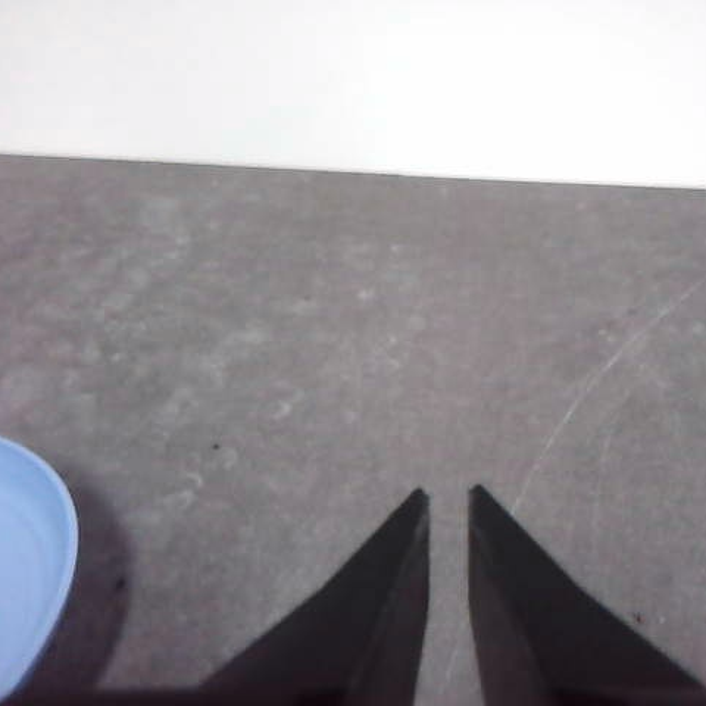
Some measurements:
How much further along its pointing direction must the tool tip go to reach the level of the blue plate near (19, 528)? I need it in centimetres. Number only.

11.2

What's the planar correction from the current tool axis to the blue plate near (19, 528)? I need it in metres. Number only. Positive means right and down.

(-0.166, 0.086)

